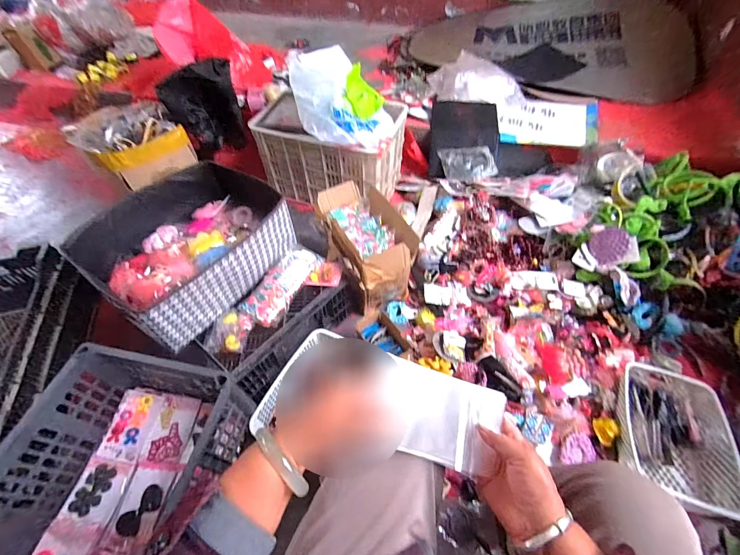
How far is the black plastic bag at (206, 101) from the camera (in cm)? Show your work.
Opposite edges: (188, 64), (212, 156)
Actual size ≈ 39.3 cm
Apparent size = √((212 - 188)² + (156 - 64)²) = 95 px
Focal length ≈ 320 px
Distance = focal length × actual size / apparent size = 320 × 39.3 / 95 = 132.4 cm
